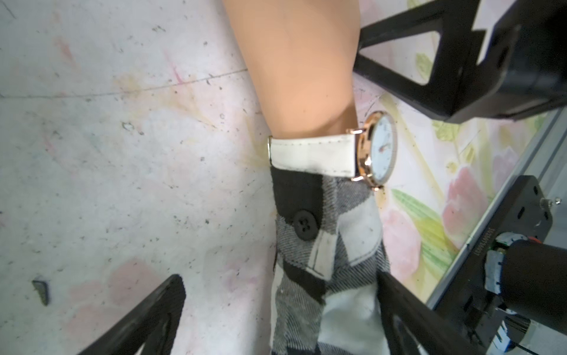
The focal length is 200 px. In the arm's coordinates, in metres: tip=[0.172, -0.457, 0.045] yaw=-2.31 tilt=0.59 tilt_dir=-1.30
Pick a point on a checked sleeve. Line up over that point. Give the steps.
Checked sleeve: pixel (331, 245)
Going straight down, the gripper lands at: (260, 256)
Error right in the image ≈ 0.017 m
Error up in the image ≈ 0.022 m
Image right, in the arm's axes = (cos(yaw), sin(yaw)) = (cos(-2.31), sin(-2.31)) = (-0.674, -0.739)
Image up, in the arm's axes = (-sin(yaw), cos(yaw)) = (0.739, -0.674)
Move = error right * image right + error up * image up = 0.017 * (-0.674, -0.739) + 0.022 * (0.739, -0.674) = (0.005, -0.027) m
New position = tip + move = (0.172, -0.457) + (0.005, -0.027) = (0.177, -0.484) m
Distance to move = sqrt(0.005^2 + (-0.027)^2) = 0.027 m
Lined up already (within 0.02 m)? 0.027 >= 0.02, so no
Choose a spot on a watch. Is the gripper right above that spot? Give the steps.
Watch: pixel (379, 150)
Going straight down, the gripper lands at: (260, 256)
Error right in the image ≈ 0.037 m
Error up in the image ≈ 0.060 m
Image right, in the arm's axes = (cos(yaw), sin(yaw)) = (cos(-2.31), sin(-2.31)) = (-0.674, -0.739)
Image up, in the arm's axes = (-sin(yaw), cos(yaw)) = (0.739, -0.674)
Move = error right * image right + error up * image up = 0.037 * (-0.674, -0.739) + 0.060 * (0.739, -0.674) = (0.019, -0.068) m
New position = tip + move = (0.172, -0.457) + (0.019, -0.068) = (0.191, -0.525) m
Distance to move = sqrt(0.019^2 + (-0.068)^2) = 0.071 m
Lined up (within 0.02 m)? 0.071 >= 0.02, so no
